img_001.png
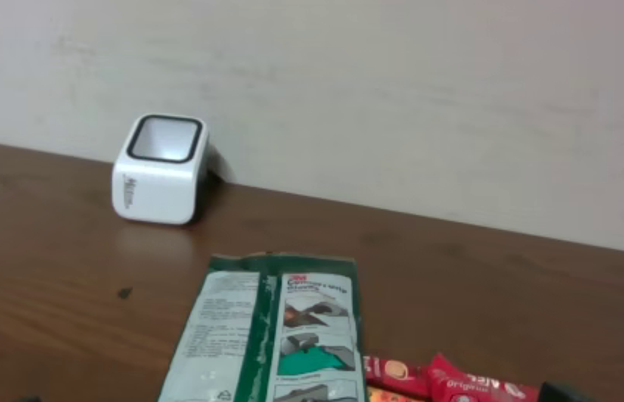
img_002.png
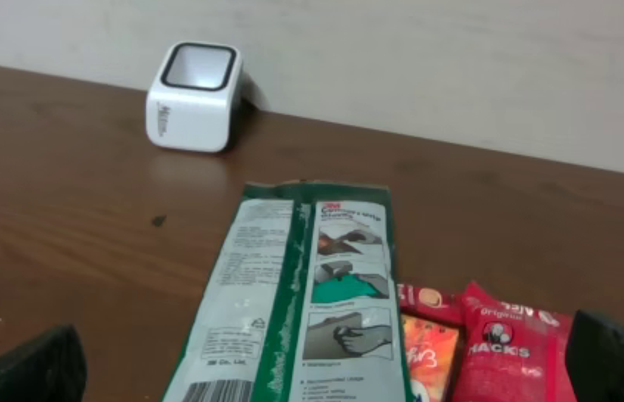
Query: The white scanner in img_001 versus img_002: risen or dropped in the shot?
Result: dropped
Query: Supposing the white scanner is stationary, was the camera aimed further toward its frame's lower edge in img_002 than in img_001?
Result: yes
